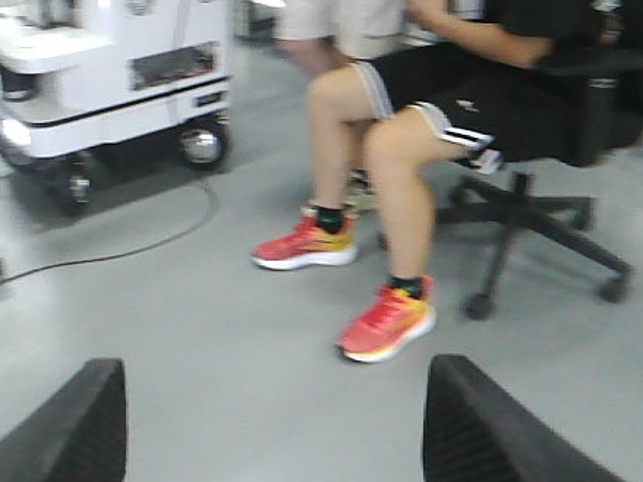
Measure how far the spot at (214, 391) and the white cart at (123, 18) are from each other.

Around 41.0in, point to point.

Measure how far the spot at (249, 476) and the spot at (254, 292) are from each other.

Around 21.7in, point to point.

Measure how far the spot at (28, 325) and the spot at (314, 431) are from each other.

Around 27.9in, point to point.

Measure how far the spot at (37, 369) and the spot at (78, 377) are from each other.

Around 61.7in, point to point.

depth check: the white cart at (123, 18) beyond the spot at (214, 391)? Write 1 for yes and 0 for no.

1

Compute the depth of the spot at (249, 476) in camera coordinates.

I'd say 53.7in.

